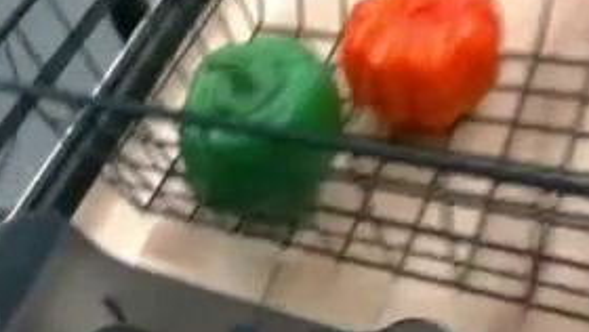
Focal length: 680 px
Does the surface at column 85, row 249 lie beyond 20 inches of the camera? no
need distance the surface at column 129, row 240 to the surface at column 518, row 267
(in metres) 0.193 metres
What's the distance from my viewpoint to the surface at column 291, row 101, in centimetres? 29.7 centimetres
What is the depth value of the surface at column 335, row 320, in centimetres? 30.7 centimetres
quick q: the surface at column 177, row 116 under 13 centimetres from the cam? no
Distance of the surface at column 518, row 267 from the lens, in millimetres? 309 millimetres
